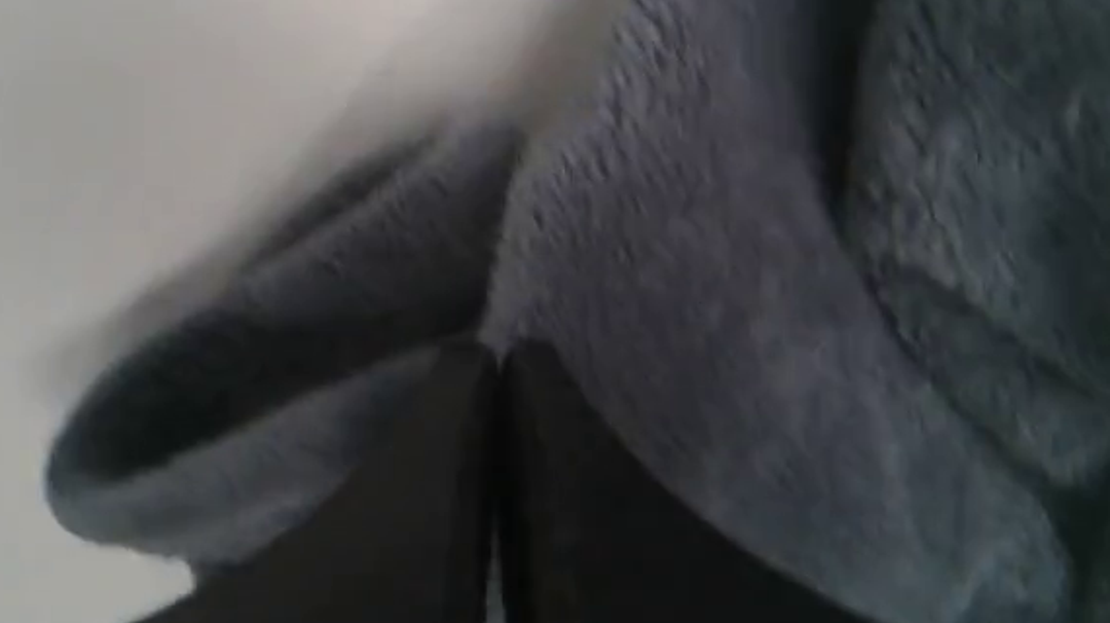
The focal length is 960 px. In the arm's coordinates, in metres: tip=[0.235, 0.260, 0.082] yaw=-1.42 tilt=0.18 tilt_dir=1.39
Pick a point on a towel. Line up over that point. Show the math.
Towel: pixel (805, 246)
Where the gripper would land: (557, 226)
Offset right in the picture: about 0.044 m
Offset up in the picture: about 0.012 m (measured in the arm's xy plane; from this camera angle, the point appears below the landing spot)
Picture right, in the arm's axes = (cos(yaw), sin(yaw)) = (cos(-1.42), sin(-1.42)) = (0.150, -0.989)
Picture up, in the arm's axes = (-sin(yaw), cos(yaw)) = (0.989, 0.150)
Move = offset right * picture right + offset up * picture up = 0.044 * (0.150, -0.989) + 0.012 * (0.989, 0.150) = (0.018, -0.042) m
Goal = tip + move = (0.235, 0.260) + (0.018, -0.042) = (0.253, 0.218) m
Length of the move = sqrt(0.018^2 + (-0.042)^2) = 0.046 m
Lined up already (within 0.02 m)? 0.046 >= 0.02, so no
